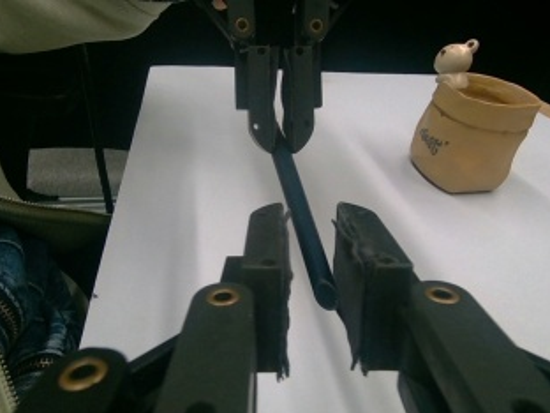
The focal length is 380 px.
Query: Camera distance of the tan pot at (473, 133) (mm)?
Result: 282 mm.
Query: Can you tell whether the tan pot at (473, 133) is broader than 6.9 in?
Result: No.
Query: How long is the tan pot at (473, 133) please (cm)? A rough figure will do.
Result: 11 cm.
